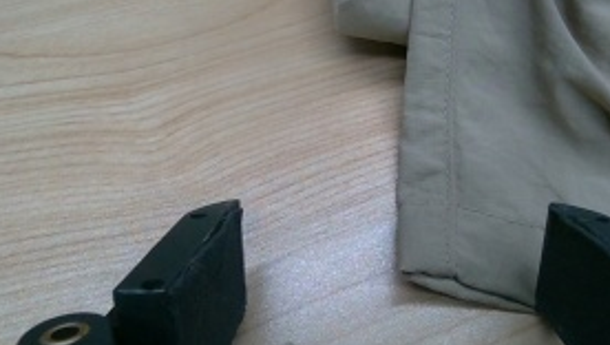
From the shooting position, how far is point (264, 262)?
112mm

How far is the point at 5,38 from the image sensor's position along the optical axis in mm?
159

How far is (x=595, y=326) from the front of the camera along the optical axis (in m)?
0.07

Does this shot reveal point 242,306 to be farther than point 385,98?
No

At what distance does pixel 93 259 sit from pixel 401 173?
75 millimetres

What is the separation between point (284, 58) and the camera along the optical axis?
0.15 m

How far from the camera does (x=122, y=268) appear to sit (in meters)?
0.11

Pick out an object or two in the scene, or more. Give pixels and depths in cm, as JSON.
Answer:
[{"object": "worktop", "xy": [98, 109], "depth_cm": 14.1}]

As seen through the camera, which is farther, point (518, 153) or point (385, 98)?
point (385, 98)

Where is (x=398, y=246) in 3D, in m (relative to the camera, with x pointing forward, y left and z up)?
(0.112, -0.022, -0.018)

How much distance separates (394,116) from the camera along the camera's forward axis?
12.9cm

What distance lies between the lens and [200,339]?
0.07 meters

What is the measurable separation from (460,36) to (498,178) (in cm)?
4.7

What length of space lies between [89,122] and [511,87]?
4.52 inches

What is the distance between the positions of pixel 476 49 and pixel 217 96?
0.241 feet

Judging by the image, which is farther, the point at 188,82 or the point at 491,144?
the point at 188,82

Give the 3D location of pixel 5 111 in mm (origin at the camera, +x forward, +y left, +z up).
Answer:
(142, 83, 17)

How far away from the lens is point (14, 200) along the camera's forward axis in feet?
0.41
